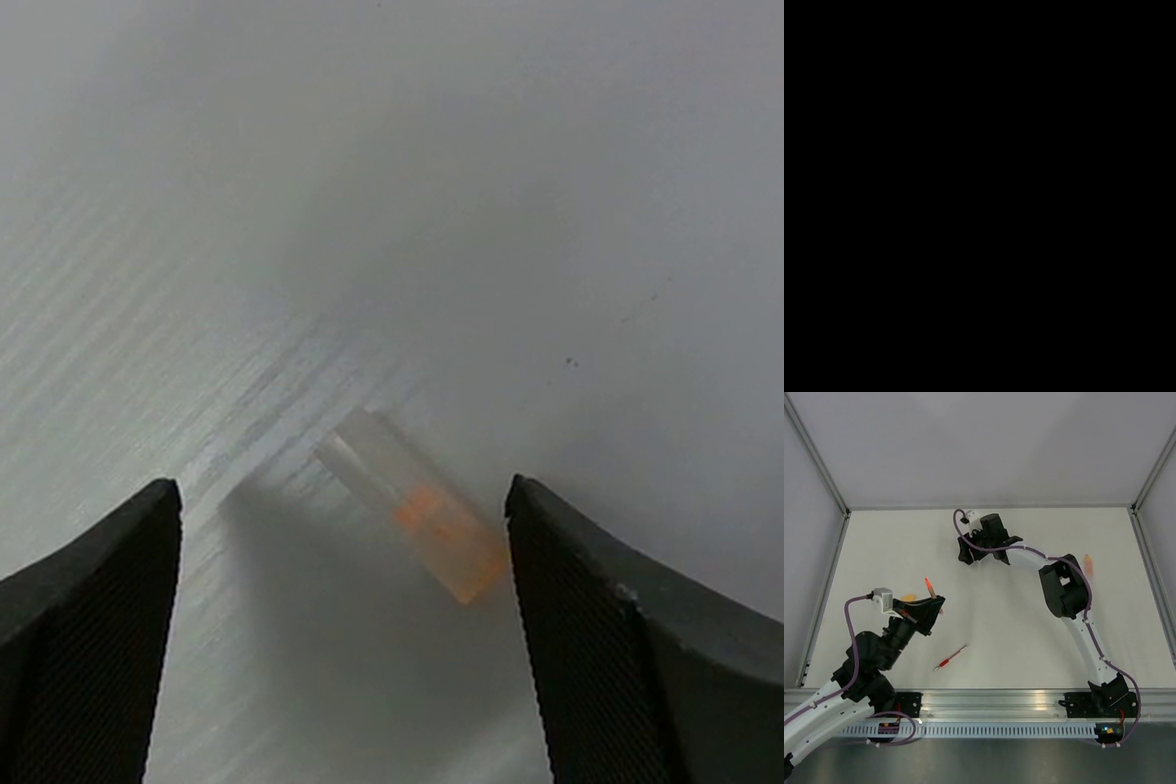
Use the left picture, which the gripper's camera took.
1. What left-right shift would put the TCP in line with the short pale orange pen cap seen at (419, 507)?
0.014m to the right
